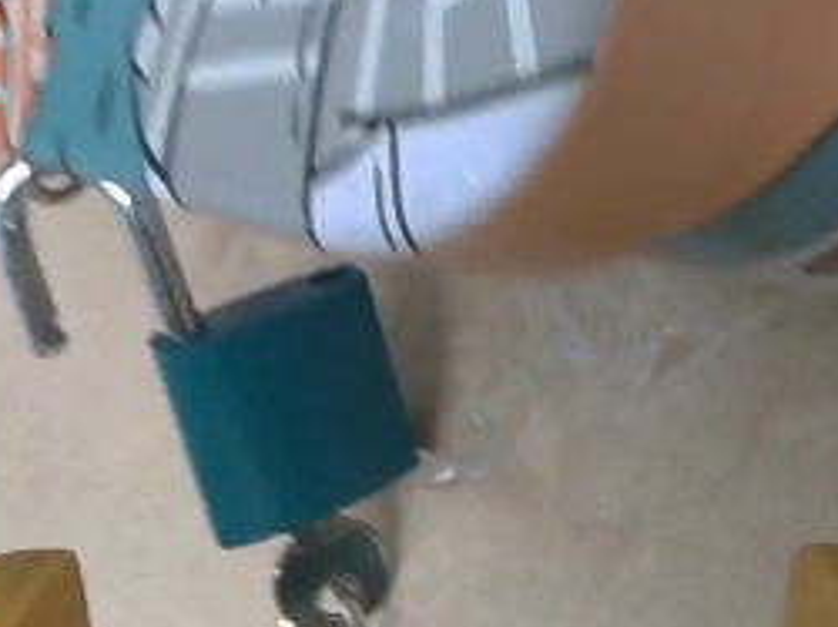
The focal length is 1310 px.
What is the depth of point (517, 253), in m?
0.067
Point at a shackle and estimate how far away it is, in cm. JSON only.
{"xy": [75, 243], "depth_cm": 20.5}
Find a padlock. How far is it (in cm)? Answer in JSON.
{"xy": [279, 397], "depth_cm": 14.1}
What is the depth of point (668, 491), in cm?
13.0
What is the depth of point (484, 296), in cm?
15.0
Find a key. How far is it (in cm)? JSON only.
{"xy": [320, 595], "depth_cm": 15.5}
